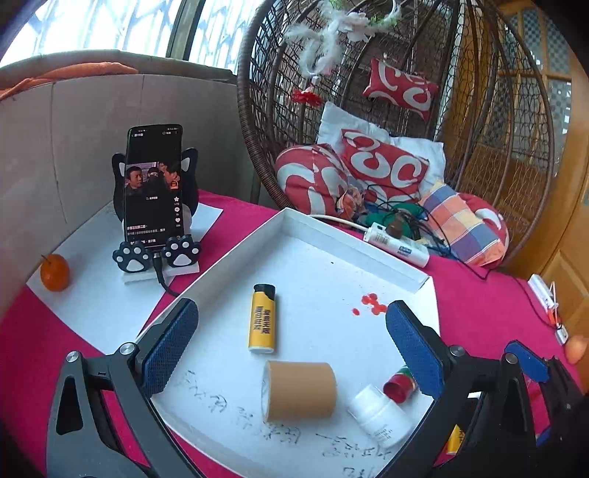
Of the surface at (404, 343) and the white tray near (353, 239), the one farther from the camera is the white tray near (353, 239).
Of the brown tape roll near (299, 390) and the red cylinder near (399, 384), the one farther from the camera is the red cylinder.
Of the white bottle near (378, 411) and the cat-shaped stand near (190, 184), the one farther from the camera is the cat-shaped stand.
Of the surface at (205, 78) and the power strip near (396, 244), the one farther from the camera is the surface at (205, 78).
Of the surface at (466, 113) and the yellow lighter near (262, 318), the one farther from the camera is the surface at (466, 113).
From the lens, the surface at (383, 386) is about 0.182 metres away.
